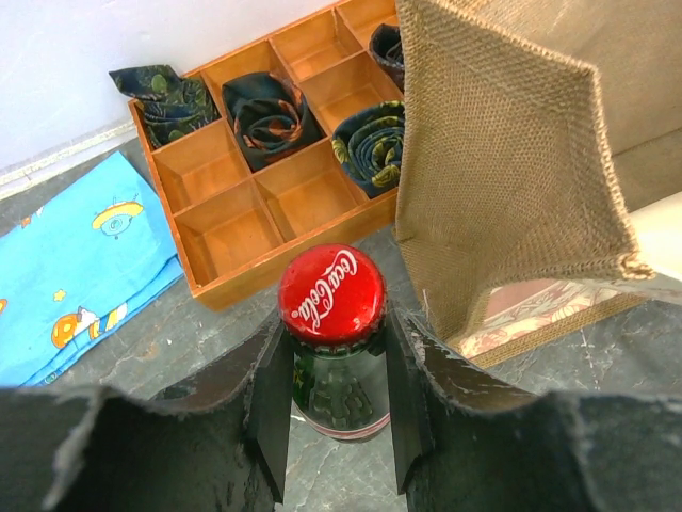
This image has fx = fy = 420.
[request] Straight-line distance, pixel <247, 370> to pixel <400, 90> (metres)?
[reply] 0.38 m.
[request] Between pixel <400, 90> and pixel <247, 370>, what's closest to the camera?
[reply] Pixel <247, 370>.
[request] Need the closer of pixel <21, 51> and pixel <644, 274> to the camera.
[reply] Pixel <644, 274>.
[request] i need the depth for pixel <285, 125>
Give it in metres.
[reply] 0.42 m.
